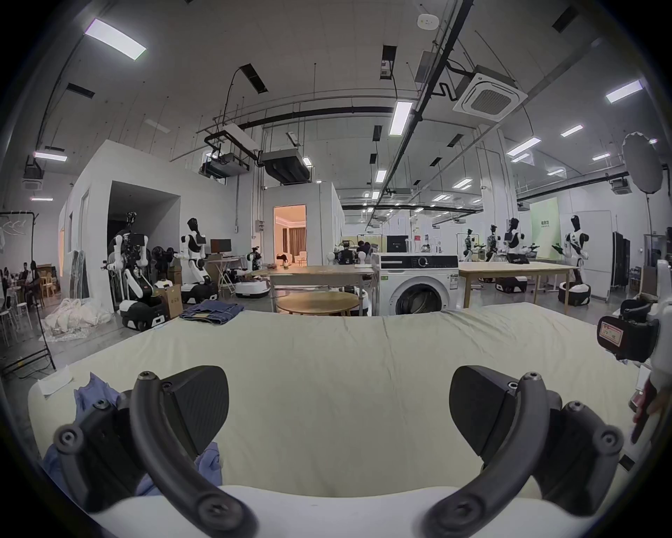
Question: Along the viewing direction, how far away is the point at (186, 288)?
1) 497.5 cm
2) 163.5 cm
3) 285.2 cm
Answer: 3

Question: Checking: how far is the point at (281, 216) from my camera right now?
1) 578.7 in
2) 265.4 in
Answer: 2

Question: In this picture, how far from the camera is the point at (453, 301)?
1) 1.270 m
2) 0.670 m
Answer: 1

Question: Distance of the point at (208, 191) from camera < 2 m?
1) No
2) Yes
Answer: 1

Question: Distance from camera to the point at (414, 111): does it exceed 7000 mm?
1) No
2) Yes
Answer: 1

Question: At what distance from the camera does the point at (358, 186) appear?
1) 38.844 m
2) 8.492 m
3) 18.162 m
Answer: 2

